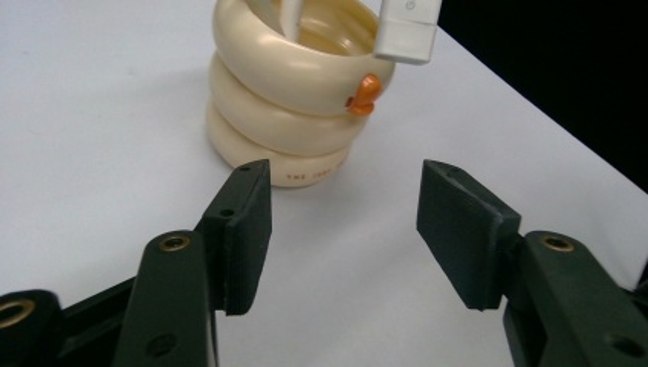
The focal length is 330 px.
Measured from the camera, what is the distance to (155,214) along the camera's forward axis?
18.6 centimetres

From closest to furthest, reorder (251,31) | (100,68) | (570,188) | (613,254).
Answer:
1. (251,31)
2. (100,68)
3. (613,254)
4. (570,188)

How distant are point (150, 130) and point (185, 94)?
0.147 ft

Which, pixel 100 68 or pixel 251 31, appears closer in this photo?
pixel 251 31

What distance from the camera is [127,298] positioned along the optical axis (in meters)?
0.065

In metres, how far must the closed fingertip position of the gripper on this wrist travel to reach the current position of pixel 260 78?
0.078

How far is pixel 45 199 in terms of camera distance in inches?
6.76

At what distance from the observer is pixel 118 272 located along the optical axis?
0.163m

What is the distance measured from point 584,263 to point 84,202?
0.213m

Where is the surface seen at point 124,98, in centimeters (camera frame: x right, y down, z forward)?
(-13.7, -5.9, 22.6)

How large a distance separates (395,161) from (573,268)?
21.7 centimetres

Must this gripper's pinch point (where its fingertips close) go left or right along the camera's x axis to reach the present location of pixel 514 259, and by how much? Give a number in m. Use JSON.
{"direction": "right", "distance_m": 0.034}

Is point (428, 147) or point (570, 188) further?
point (570, 188)

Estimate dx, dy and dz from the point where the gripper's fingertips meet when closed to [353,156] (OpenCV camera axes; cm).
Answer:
(1.4, -2.4, 15.4)

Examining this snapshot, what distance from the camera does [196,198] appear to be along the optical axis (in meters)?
0.200

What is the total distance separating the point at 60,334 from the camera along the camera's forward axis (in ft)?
0.184

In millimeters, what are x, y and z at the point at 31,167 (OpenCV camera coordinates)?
(-159, -9, 179)

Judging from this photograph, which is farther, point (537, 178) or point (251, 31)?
point (537, 178)

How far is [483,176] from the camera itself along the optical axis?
30.6cm

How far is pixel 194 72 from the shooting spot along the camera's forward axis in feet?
0.865

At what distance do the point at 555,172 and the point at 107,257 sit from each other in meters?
0.406

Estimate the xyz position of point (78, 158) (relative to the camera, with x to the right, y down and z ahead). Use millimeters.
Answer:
(-143, -15, 191)

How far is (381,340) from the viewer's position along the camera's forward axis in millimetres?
185

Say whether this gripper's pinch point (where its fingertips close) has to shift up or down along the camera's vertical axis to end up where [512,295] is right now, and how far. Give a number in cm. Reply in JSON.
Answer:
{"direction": "down", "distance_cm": 2.4}

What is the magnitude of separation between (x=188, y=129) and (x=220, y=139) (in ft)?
0.136

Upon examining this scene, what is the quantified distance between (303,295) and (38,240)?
0.134m

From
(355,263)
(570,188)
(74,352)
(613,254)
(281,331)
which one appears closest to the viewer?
(74,352)
